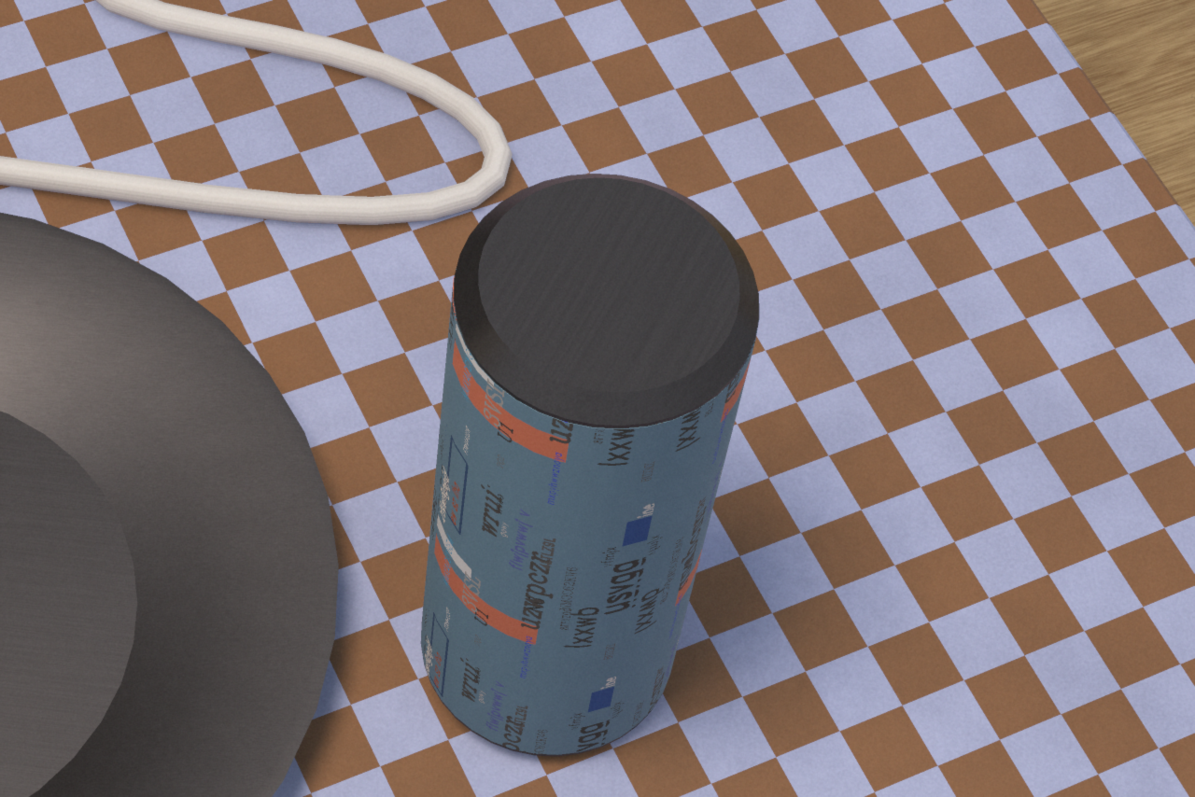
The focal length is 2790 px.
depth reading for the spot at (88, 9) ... 0.672 meters.
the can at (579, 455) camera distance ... 0.475 meters.
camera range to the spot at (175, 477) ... 0.592 meters.
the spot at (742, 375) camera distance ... 0.480 meters.
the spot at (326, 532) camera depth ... 0.580 meters.
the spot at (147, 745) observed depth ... 0.558 meters.
